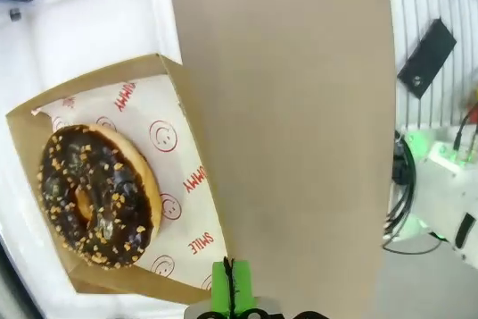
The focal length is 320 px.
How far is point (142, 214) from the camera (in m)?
0.161
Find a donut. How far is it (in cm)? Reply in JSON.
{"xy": [98, 197], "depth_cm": 16.2}
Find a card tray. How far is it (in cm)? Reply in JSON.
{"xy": [187, 147], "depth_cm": 15.9}
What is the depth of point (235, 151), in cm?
36.7
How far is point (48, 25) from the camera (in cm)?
29.1
